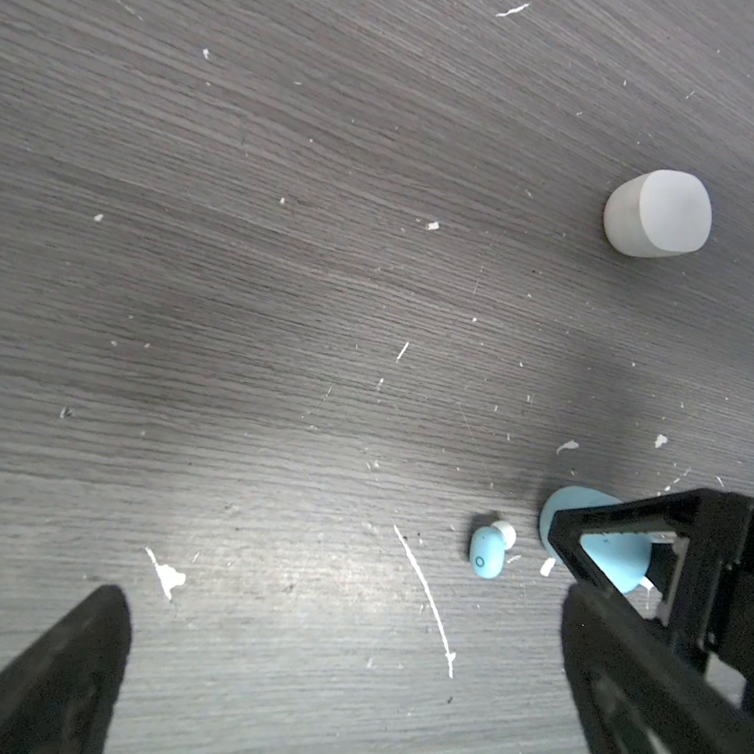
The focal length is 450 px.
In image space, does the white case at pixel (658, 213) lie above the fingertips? yes
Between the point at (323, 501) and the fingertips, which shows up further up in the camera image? the point at (323, 501)
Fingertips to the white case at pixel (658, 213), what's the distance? 24.7 centimetres
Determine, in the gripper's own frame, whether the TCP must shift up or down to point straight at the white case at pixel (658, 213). up
